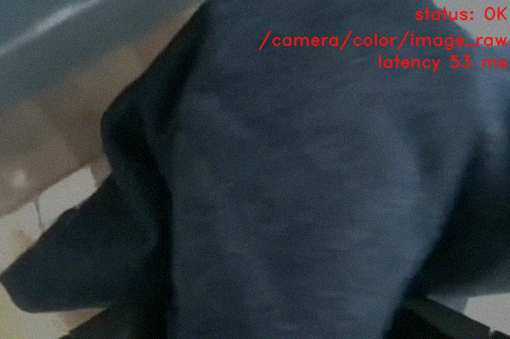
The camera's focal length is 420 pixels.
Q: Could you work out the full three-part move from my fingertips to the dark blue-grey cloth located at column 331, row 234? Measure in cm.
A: right: 0.7, up: 2.8 and back: 2.7
